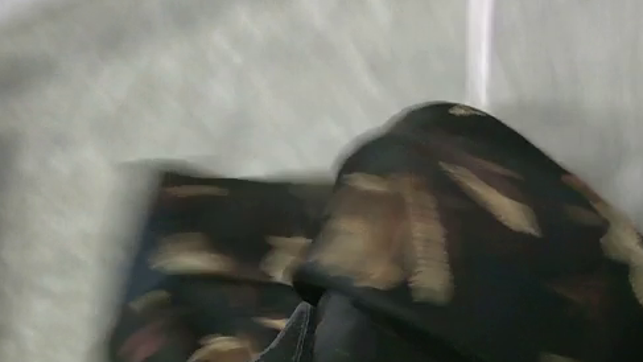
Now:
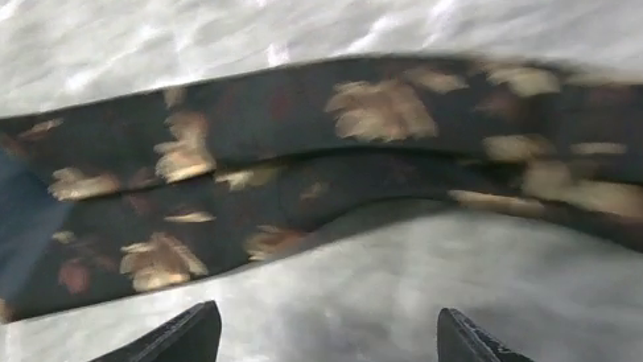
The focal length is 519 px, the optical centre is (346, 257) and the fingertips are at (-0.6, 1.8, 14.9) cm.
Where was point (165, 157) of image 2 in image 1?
[273, 253]
